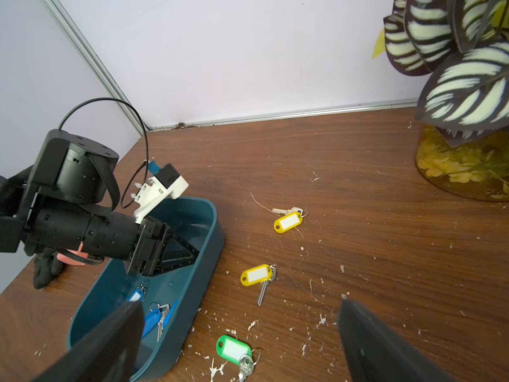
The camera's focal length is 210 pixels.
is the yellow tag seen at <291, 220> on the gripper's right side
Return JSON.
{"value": true}

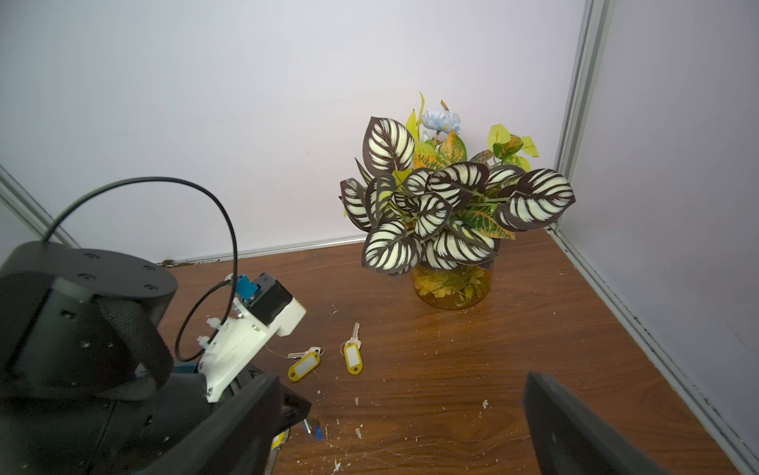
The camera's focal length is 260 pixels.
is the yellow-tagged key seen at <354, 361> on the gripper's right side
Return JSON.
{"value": false}

